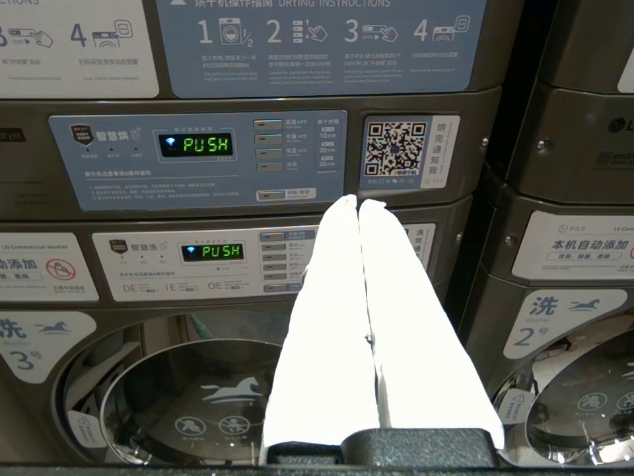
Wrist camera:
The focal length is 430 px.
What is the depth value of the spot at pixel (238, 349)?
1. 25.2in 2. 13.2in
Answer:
1
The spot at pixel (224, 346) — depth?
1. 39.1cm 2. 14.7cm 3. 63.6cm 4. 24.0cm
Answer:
3
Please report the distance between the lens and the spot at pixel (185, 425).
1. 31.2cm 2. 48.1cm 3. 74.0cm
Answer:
3
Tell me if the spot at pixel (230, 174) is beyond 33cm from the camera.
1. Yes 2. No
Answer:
1
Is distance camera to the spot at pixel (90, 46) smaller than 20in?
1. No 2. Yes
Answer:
2
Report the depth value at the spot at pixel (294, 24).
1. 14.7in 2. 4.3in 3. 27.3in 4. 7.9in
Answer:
1
